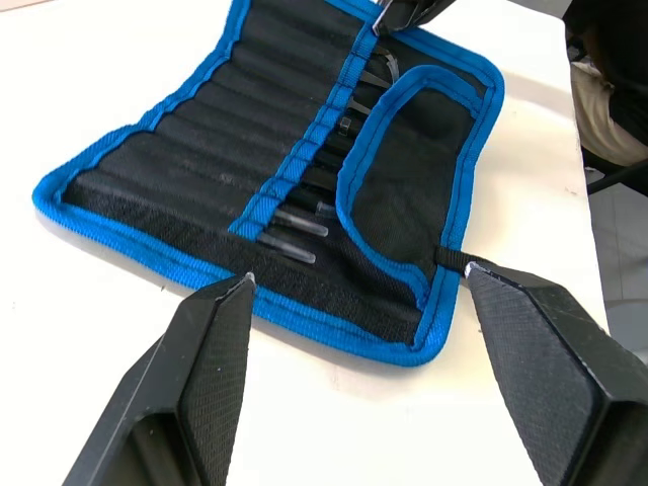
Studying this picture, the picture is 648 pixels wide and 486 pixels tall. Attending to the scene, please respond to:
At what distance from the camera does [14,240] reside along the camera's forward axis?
0.145m

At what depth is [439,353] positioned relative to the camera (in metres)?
0.154

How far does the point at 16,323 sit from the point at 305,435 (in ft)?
0.333

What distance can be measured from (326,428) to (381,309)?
1.95 inches

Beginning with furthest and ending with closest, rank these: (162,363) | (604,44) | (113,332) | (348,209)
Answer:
(604,44), (348,209), (113,332), (162,363)

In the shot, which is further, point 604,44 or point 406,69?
point 604,44

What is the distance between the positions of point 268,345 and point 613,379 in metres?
0.108

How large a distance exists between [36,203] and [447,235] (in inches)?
6.94

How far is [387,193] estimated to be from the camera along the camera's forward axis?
0.191 metres

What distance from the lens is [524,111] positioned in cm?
33.1

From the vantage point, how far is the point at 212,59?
0.230 meters

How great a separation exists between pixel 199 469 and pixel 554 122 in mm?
368

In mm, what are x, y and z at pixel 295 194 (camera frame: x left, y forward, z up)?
(12, 177, 20)

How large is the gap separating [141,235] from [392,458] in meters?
0.122

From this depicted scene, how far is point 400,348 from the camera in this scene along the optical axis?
152 mm

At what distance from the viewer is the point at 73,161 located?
0.166m

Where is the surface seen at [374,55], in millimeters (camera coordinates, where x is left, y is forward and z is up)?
(-30, 232, 107)

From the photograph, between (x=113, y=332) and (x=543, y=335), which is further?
(x=113, y=332)

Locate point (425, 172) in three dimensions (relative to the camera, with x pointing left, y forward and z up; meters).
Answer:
(-0.054, 0.210, 0.035)

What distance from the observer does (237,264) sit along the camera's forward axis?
0.155 meters

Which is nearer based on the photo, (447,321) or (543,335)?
(543,335)

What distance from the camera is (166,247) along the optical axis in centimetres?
15.3

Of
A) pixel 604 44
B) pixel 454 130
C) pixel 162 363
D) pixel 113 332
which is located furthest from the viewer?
pixel 604 44
